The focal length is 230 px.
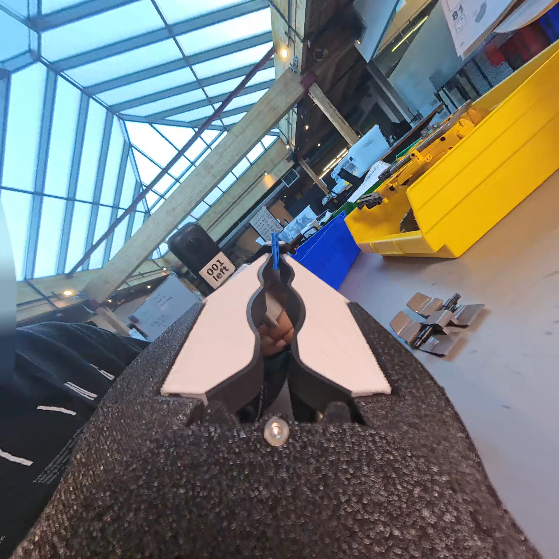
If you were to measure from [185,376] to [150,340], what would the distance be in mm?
3325

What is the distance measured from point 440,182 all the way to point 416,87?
251.76 inches

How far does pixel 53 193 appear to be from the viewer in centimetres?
453.5

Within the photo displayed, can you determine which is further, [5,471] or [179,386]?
[5,471]

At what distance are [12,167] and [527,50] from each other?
7.91 metres

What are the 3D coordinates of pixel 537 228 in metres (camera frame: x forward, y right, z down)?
(0.218, 0.239, -0.047)

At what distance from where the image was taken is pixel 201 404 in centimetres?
6.1

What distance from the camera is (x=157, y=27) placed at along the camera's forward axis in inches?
150.73

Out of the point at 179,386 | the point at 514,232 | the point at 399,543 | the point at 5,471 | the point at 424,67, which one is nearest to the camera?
the point at 399,543

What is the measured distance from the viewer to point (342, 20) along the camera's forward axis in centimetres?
429.9

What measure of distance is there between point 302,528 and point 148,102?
22.326 feet

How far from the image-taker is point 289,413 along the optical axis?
27.5 cm

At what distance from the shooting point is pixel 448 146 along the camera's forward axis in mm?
288

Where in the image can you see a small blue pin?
(275, 251)

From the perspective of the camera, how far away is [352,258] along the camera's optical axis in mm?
561

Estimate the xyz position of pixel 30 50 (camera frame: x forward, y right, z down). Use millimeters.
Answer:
(3204, -3406, -3124)

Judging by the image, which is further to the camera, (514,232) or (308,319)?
(514,232)

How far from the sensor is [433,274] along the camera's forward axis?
0.28 m
